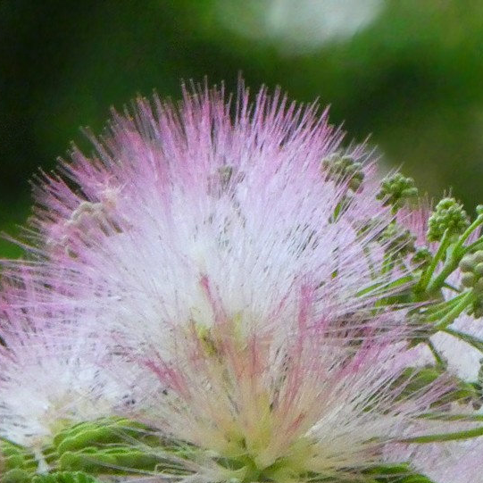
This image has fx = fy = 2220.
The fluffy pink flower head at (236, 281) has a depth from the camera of 34 centimeters.
